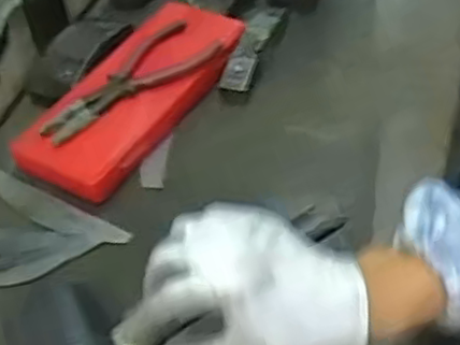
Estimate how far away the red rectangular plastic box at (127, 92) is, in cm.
70.4
